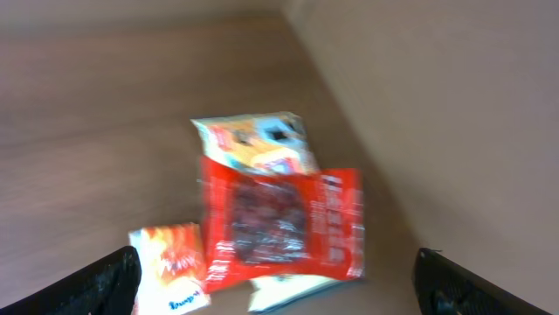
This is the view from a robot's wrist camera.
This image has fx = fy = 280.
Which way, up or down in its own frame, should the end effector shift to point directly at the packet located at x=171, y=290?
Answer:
For pointing at the packet located at x=171, y=290, the required vertical shift in gripper coordinates is down.
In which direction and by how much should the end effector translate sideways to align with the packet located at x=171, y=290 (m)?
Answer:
With respect to the gripper tips, the lateral displacement of the packet located at x=171, y=290 is 0.096 m to the left.
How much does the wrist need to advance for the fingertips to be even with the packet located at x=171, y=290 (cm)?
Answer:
Along where the gripper points, the separation between its tips and the packet located at x=171, y=290 is 11.0 cm.
